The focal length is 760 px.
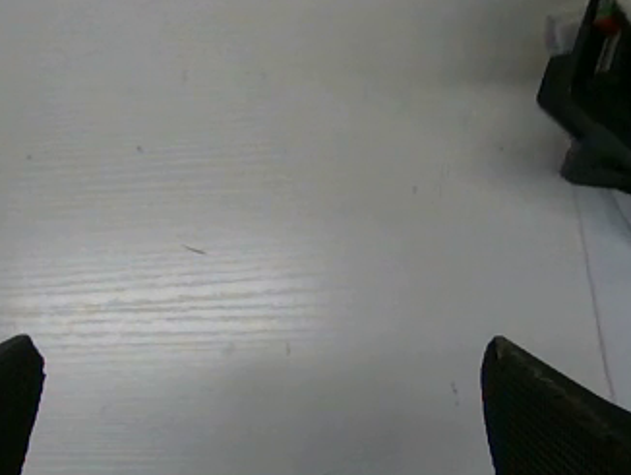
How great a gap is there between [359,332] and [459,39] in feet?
0.53

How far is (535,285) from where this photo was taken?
0.39m

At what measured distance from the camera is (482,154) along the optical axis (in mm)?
396

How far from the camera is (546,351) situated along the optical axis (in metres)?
0.38

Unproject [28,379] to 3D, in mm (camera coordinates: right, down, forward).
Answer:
(-54, 26, 139)

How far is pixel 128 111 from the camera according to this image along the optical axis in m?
0.38

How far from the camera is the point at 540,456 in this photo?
0.11 meters

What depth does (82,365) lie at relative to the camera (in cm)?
36.3

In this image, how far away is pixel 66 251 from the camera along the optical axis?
37.0 cm

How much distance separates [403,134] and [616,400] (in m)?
0.17

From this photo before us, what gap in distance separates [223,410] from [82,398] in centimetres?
6.8

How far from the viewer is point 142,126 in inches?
15.06

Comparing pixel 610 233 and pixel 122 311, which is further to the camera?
pixel 610 233

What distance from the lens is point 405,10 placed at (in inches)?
15.89

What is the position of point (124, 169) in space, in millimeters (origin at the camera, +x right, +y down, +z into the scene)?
(-95, -34, 379)

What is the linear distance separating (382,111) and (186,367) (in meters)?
0.16

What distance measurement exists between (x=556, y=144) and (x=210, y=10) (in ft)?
0.63

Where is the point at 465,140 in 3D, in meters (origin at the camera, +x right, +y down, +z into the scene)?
(0.077, -0.049, 0.396)

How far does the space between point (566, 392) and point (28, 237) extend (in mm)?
315
